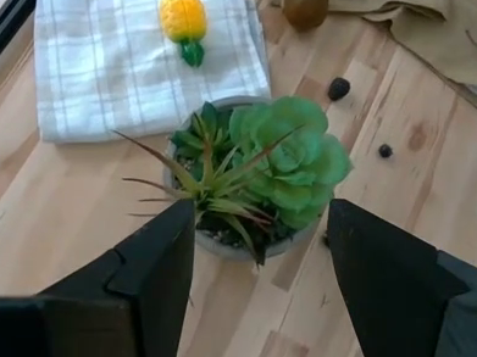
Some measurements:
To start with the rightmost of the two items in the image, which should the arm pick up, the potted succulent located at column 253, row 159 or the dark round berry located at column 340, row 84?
the dark round berry

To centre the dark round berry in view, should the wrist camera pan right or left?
right

